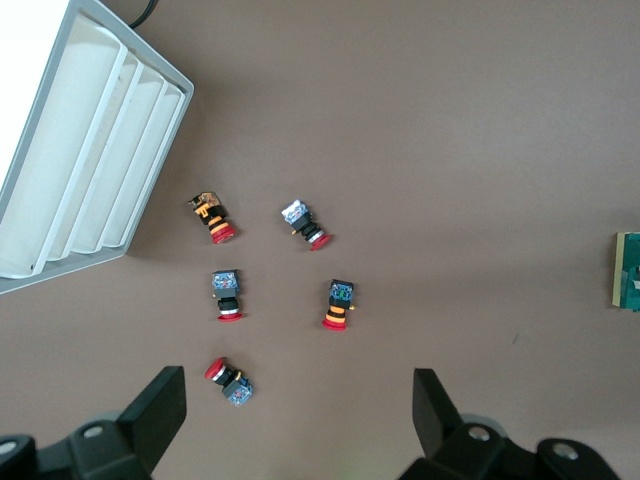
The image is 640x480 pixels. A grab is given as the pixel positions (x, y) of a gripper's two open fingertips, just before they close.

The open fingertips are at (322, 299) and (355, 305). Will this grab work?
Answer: Yes

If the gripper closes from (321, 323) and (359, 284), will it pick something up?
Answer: Yes

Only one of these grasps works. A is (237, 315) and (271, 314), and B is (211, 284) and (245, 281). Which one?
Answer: B

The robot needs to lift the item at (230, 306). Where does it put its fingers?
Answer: [[211, 294], [246, 293]]

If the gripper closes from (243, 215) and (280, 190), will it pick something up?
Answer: No

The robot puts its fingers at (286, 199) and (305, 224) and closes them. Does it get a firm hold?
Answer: No

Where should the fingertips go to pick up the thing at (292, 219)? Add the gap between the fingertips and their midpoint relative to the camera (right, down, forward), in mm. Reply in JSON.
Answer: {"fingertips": [[292, 234], [318, 215]], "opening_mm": 51, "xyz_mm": [-28, -30, 609]}

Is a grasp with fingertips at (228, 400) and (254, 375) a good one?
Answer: Yes

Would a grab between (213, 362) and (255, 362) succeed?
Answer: No

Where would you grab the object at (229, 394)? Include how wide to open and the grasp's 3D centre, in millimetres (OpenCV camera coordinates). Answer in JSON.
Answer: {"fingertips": [[220, 389], [242, 366]], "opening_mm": 55, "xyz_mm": [-152, 223, 641]}

